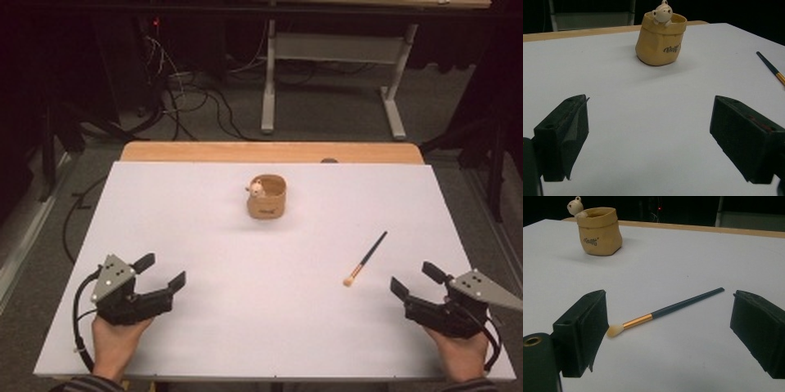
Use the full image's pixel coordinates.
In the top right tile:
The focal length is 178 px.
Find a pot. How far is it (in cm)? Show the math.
Position in the image: (660, 39)
Edge pixels: (640, 28), (682, 39)
Size in pixels = √((682 - 640)² + (39 - 28)²) = 43 px
Actual size ≈ 7.5 cm
Depth = focal length × actual size / size in pixels = 178 × 7.5 / 43 = 31.0 cm
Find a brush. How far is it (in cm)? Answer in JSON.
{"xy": [776, 72], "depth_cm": 34.9}
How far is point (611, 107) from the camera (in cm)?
23.2
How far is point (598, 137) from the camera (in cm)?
19.2
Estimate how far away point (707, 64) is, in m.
0.36
